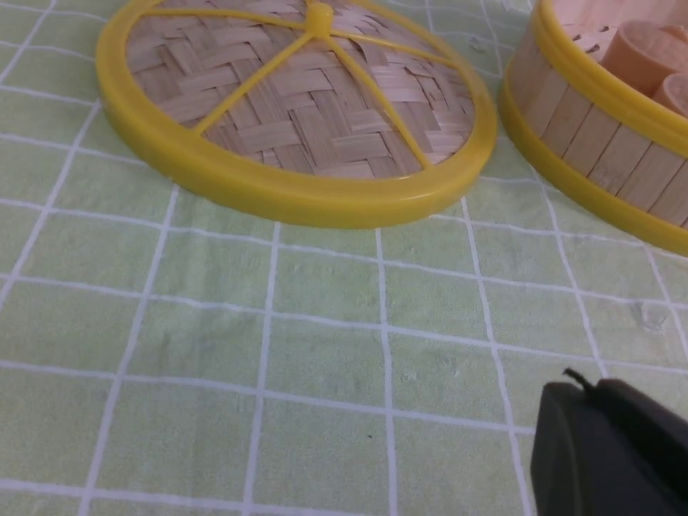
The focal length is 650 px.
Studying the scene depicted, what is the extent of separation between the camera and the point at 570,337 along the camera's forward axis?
28.5cm

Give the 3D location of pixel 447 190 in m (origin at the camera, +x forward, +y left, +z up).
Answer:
(0.317, -0.051, 0.033)

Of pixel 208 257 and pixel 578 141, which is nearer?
pixel 208 257

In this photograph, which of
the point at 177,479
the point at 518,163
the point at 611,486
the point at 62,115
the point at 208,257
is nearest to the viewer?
the point at 611,486

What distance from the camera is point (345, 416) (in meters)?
0.230

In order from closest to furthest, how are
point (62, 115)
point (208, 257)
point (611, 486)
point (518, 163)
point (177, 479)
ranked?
point (611, 486)
point (177, 479)
point (208, 257)
point (62, 115)
point (518, 163)

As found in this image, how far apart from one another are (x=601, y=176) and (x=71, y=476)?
0.944ft

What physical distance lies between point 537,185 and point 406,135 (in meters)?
0.088

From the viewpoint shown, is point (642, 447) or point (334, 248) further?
point (334, 248)

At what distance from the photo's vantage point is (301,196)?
0.283 metres

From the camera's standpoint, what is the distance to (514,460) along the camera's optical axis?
0.767 feet

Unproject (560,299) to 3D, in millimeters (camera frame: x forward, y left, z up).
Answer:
(301, -100, -19)

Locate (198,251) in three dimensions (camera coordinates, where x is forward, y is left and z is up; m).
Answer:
(0.270, 0.061, 0.003)

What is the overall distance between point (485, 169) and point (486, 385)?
0.148m

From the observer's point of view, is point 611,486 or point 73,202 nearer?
point 611,486

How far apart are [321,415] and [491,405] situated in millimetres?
68

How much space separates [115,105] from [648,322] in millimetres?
267

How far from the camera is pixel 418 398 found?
24.3cm

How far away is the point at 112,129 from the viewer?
1.028 feet

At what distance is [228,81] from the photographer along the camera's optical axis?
0.316 m

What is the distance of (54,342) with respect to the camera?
0.224m

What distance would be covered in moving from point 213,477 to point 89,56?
0.250 m

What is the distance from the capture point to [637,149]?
328 millimetres
